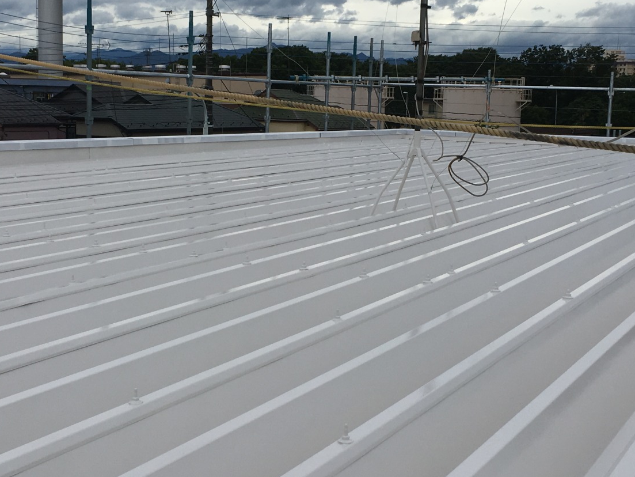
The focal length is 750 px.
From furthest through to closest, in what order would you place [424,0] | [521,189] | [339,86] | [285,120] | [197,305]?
[285,120], [339,86], [521,189], [424,0], [197,305]

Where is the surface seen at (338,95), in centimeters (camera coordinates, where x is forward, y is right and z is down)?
(1922, 54, -366)

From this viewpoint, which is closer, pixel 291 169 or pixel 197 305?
pixel 197 305

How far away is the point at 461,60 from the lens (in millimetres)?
13202

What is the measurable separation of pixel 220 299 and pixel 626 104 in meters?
13.0

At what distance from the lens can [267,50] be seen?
10132mm

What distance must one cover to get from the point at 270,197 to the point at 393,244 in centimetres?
109

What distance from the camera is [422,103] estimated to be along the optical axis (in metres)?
3.77

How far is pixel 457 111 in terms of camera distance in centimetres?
1305

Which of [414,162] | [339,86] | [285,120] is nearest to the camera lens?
[414,162]

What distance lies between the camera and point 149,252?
2641 millimetres

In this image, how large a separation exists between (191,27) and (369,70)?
16.2ft

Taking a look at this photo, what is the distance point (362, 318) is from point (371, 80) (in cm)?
1078

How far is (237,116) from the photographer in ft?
61.6

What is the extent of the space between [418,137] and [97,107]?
50.2ft

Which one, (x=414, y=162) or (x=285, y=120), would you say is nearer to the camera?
(x=414, y=162)

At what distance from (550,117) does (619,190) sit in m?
9.54

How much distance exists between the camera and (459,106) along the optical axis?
43.4 ft

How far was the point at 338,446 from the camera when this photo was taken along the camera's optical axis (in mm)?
1384

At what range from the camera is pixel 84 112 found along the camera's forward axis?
18156mm

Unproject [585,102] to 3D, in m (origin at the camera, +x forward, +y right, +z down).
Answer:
(13.20, 4.64, -2.35)

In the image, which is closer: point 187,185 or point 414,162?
point 187,185

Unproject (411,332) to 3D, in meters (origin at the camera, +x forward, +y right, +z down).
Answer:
(2.01, 0.25, 0.25)
